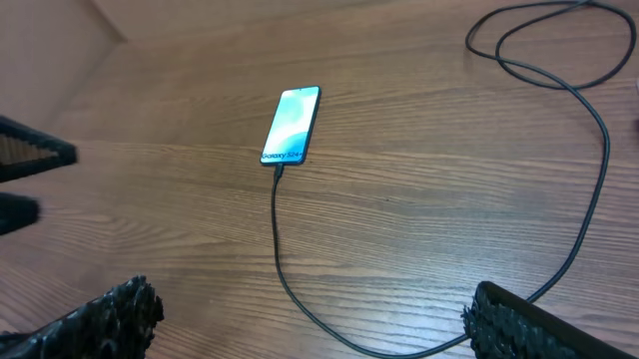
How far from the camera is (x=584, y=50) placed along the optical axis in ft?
1.41

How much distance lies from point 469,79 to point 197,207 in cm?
45.9

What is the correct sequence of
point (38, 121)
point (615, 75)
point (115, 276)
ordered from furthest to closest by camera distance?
point (38, 121), point (115, 276), point (615, 75)

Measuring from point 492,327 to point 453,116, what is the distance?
1.332ft

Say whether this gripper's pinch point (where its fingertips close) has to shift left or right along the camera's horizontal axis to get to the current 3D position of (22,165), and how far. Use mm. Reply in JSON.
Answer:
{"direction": "left", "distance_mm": 244}

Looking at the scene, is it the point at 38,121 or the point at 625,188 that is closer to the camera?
the point at 625,188

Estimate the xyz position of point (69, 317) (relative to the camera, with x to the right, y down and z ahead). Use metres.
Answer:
(-0.053, 0.030, 0.069)

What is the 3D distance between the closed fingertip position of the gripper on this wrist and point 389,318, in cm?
27.9

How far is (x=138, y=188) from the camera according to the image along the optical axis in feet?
1.96

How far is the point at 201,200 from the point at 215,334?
0.693ft

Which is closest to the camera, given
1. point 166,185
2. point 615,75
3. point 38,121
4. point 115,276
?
point 615,75

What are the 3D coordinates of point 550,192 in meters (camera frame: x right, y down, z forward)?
(0.255, 0.016, 0.349)

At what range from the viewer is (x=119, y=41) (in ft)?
3.35

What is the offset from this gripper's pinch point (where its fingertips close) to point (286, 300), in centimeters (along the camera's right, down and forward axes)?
(-3.6, 11.2, 29.2)

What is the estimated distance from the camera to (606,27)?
0.44 meters

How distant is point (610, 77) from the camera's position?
396 mm

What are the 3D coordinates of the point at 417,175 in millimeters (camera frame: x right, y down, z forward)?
(130, -4, 415)

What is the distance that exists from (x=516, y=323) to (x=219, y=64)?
2.509 ft

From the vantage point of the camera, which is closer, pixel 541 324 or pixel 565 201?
pixel 541 324

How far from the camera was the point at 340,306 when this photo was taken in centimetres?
36.1

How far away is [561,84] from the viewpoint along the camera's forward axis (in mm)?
410

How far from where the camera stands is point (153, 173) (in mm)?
606

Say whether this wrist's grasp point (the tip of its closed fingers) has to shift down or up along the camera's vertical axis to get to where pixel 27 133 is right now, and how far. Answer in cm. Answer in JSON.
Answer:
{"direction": "up", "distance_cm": 7.2}

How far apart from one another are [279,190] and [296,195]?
0.03 m

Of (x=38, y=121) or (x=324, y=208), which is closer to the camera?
(x=324, y=208)

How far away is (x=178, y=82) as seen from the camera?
0.75 m

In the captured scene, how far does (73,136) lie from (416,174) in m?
0.83
